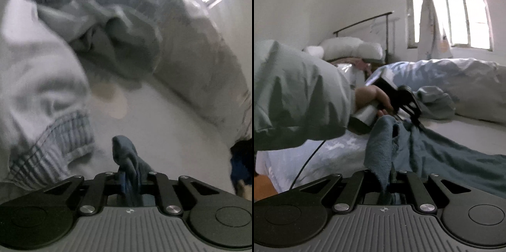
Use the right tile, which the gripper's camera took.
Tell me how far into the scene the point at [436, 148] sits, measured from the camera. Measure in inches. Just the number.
11.9
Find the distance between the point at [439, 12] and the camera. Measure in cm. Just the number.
99.4
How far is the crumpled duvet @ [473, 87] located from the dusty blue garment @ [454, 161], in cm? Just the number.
47.7
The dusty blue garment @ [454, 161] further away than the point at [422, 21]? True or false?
false
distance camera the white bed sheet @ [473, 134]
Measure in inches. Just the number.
16.8
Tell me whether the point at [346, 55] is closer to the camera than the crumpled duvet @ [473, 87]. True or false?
false
